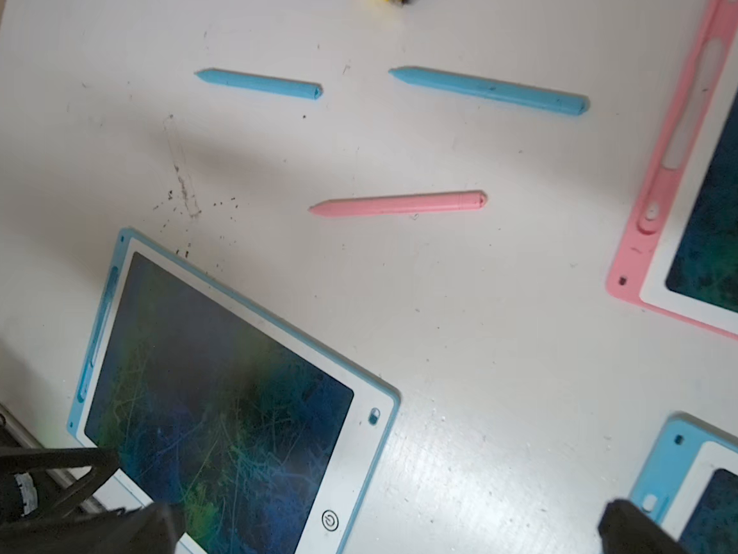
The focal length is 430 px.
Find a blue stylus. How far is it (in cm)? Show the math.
Pixel: (482, 87)
Edge pixels: (389, 72), (588, 107)
Span in the image = √((588 − 389)² + (107 − 72)²) = 202 px
True span ≈ 12.0 cm
Distance = focal length × true span / span in the image = 430 × 12.0 / 202 = 25.5 cm
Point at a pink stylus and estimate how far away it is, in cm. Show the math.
Pixel: (434, 202)
Edge pixels: (309, 210), (487, 199)
Span in the image = √((487 − 309)² + (210 − 199)²) = 178 px
True span ≈ 11.9 cm
Distance = focal length × true span / span in the image = 430 × 11.9 / 178 = 28.7 cm
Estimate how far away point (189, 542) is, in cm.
34.2
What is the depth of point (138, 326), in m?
0.369
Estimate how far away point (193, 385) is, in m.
0.342
